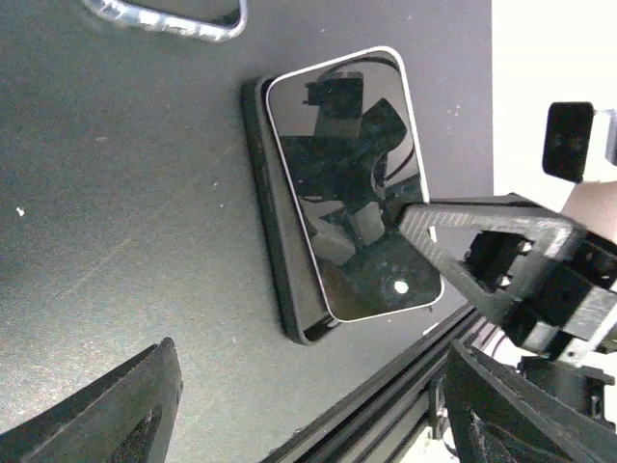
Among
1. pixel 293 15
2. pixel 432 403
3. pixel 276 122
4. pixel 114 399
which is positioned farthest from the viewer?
pixel 432 403

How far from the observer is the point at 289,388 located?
223mm

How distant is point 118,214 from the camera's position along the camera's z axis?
0.462 ft

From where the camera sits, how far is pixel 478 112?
22.52 inches

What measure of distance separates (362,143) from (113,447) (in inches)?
6.56

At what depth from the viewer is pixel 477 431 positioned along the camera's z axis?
0.080 metres

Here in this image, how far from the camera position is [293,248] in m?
0.211

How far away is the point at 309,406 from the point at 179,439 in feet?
0.318

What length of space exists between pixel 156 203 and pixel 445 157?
378mm

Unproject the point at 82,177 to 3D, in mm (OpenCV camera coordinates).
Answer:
(-79, -20, 131)

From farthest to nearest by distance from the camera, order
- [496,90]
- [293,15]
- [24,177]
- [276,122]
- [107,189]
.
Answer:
[496,90] > [293,15] > [276,122] > [107,189] > [24,177]

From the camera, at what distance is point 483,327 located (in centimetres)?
58.8

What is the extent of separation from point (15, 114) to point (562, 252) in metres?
0.232

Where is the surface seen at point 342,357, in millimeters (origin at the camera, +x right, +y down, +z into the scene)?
(24, 87, 271)

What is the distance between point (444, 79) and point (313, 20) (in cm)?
26.4

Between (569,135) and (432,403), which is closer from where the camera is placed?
(569,135)

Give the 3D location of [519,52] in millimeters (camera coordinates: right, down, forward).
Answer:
(383, -332, 683)

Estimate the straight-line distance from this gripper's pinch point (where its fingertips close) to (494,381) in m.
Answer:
0.043

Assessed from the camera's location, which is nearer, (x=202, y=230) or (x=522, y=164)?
(x=202, y=230)

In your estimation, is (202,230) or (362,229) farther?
(362,229)

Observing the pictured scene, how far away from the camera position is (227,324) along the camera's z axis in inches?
7.24

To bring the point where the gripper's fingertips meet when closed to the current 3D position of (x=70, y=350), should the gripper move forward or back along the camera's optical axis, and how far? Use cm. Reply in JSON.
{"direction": "forward", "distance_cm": 3.3}

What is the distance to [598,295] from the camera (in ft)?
0.555

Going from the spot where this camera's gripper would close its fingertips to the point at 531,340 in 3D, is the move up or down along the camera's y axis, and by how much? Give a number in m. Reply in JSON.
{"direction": "down", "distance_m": 0.019}

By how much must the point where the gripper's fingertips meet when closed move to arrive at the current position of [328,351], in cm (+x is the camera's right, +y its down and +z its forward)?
(1.2, 4.5, 15.9)

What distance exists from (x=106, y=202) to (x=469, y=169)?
508 mm

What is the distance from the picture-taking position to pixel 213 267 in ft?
0.580
